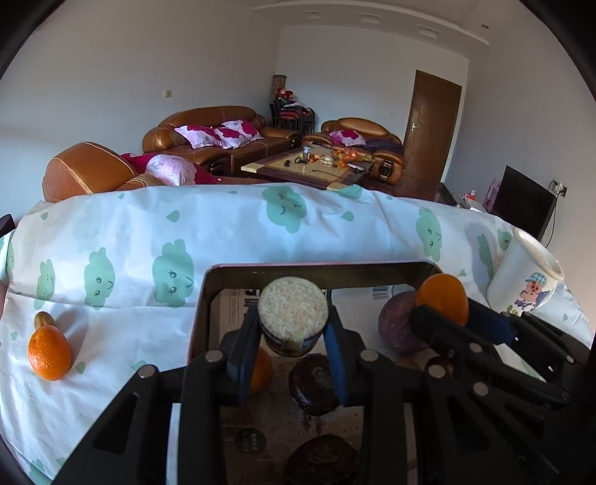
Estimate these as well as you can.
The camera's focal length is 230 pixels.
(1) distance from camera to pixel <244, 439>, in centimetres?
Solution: Roughly 10.0 centimetres from the viewpoint.
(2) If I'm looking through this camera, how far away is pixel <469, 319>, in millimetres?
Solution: Depth: 110 millimetres.
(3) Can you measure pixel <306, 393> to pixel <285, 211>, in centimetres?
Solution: roughly 15.5 centimetres
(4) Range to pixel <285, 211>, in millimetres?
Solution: I'd say 211 millimetres.
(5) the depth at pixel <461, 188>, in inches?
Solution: Maybe 106.3 inches.
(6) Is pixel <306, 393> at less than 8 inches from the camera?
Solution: Yes.
